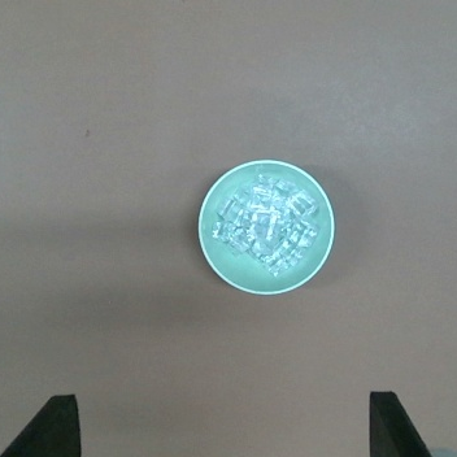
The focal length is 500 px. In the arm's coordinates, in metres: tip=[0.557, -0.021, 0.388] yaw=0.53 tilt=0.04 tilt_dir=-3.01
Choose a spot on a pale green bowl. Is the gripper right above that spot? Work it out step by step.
Pale green bowl: at (242, 270)
Where the gripper would land: (257, 242)
Error right in the image ~ -0.016 m
Error up in the image ~ -0.028 m
Image right, in the arm's axes = (cos(yaw), sin(yaw)) = (cos(0.53), sin(0.53)) = (0.863, 0.506)
Image up, in the arm's axes = (-sin(yaw), cos(yaw)) = (-0.506, 0.863)
Move = error right * image right + error up * image up = -0.016 * (0.863, 0.506) + (-0.028) * (-0.506, 0.863) = (0.000, -0.032) m
Goal = tip + move = (0.557, -0.021) + (0.000, -0.032) = (0.557, -0.053) m
Length of the move = sqrt(0.000**2 + (-0.032)**2) = 0.032 m
Lined up (within 0.02 m)? 0.032 >= 0.02, so no
